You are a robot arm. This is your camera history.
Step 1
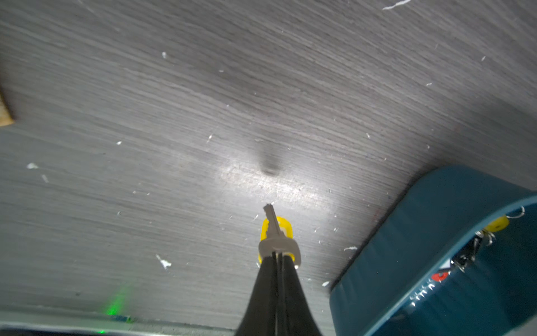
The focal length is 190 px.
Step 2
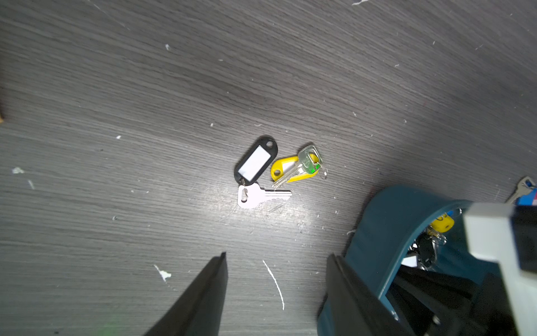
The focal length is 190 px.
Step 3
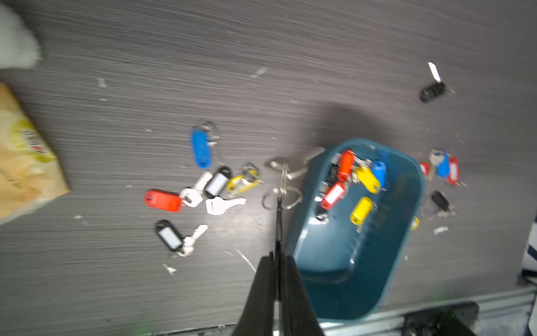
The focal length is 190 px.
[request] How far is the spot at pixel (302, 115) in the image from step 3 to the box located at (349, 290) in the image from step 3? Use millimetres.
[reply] 280 mm
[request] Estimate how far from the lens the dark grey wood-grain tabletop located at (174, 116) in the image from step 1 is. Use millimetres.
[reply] 139 mm
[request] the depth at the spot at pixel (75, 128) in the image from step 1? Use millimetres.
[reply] 137 mm
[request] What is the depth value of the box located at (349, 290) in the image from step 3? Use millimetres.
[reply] 312 mm
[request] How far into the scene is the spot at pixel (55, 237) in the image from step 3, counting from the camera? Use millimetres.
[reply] 236 mm
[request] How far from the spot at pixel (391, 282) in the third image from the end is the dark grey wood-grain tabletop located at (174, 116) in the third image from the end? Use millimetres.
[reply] 218 mm
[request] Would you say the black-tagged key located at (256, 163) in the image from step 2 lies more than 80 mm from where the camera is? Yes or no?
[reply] Yes
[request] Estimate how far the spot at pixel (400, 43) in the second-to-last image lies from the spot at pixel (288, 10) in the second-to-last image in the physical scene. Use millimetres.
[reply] 108 mm
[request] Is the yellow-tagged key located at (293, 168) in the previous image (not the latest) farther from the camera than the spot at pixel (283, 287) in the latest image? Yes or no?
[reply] Yes
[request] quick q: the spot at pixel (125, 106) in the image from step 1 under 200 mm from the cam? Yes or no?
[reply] Yes
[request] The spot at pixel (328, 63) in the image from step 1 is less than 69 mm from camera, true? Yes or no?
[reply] No
